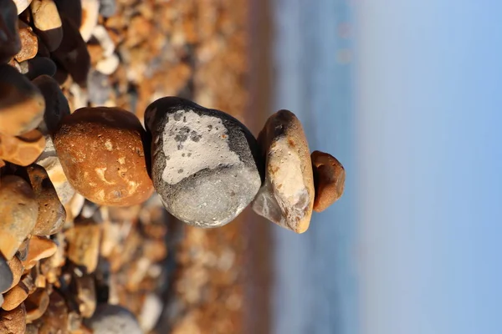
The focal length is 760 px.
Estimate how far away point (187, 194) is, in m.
0.343
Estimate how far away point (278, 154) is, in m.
0.340
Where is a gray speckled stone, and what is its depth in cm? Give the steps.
Position in the image: (202, 162)
Endpoints: (161, 98), (235, 215)
Span in pixels = √((235 − 161)² + (215 − 98)²) = 138 px
Actual span ≈ 6.3 cm
Distance from the camera = focal length × actual span ÷ span in pixels = 760 × 6.3 ÷ 138 = 34.7 cm
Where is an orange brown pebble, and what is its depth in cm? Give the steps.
Position in the image: (105, 155)
Endpoints: (74, 112), (136, 203)
Span in pixels = √((136 − 74)² + (203 − 112)²) = 110 px
Actual span ≈ 5.1 cm
Distance from the camera = focal length × actual span ÷ span in pixels = 760 × 5.1 ÷ 110 = 35.2 cm
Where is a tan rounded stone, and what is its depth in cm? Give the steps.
Position in the image: (285, 174)
Endpoints: (282, 110), (289, 229)
Span in pixels = √((289 − 282)² + (229 − 110)²) = 119 px
Actual span ≈ 5.4 cm
Distance from the camera = focal length × actual span ÷ span in pixels = 760 × 5.4 ÷ 119 = 34.5 cm
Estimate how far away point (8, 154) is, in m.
0.315
